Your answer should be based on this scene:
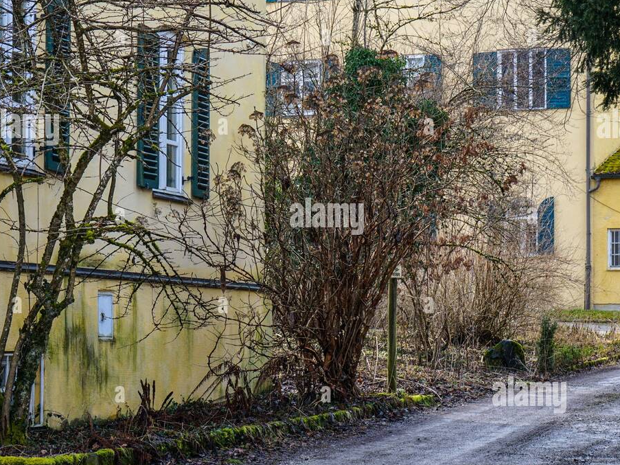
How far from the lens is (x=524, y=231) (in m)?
17.7

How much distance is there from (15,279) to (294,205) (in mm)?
3757

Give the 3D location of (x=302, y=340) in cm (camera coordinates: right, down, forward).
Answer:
(-8, 120, 1183)

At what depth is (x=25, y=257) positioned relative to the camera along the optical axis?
33.0 feet

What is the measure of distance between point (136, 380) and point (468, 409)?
4178 millimetres

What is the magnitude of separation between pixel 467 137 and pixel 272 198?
3059mm

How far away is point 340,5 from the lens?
90.1ft

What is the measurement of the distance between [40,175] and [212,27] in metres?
1.96

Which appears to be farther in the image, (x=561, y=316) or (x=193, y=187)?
(x=561, y=316)

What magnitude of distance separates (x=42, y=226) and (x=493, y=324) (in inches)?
362

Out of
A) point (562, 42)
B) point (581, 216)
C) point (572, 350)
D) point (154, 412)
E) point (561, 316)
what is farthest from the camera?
point (581, 216)

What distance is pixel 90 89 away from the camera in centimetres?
837

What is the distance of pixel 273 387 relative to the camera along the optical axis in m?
11.9

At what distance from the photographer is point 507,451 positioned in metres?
9.76

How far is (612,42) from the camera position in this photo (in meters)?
11.2

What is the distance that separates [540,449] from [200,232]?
16.6 feet

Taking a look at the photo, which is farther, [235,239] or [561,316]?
[561,316]

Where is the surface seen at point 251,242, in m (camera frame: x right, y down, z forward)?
(-0.68, 0.11, 12.32)

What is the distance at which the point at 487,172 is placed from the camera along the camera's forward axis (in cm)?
1426

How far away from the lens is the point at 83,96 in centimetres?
889

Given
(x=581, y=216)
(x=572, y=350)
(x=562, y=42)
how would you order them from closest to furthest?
(x=562, y=42) < (x=572, y=350) < (x=581, y=216)

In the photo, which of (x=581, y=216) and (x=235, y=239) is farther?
(x=581, y=216)

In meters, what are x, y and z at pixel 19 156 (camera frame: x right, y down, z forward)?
(-2.35, -0.62, 8.64)
